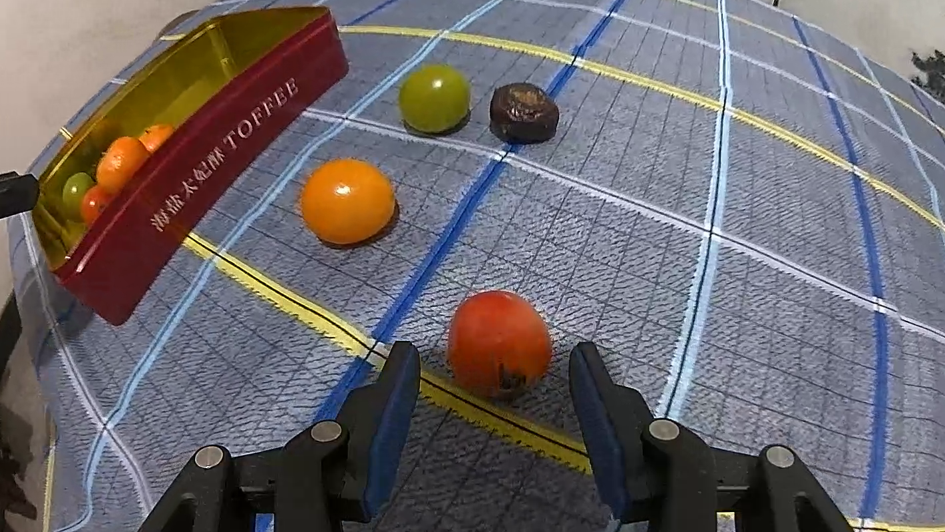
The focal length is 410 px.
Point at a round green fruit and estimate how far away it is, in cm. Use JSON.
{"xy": [434, 98], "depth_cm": 18.9}
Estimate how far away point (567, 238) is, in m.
0.166
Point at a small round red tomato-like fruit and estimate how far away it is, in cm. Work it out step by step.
Location: (500, 343)
Opposite edges: (499, 290), (499, 398)
Size in the image = 398 - 290 = 108 px
Physical size ≈ 3.2 cm
Depth = focal length × physical size / size in the image = 410 × 3.2 / 108 = 12.1 cm
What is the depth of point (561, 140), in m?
0.203
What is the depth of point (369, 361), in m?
0.137
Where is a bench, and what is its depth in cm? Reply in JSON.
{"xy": [762, 195], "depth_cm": 17.7}
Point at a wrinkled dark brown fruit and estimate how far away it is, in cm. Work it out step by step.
Location: (524, 113)
Opposite edges: (489, 114), (560, 114)
Size in the image = 560 - 489 = 71 px
Physical size ≈ 3.5 cm
Depth = focal length × physical size / size in the image = 410 × 3.5 / 71 = 20.2 cm
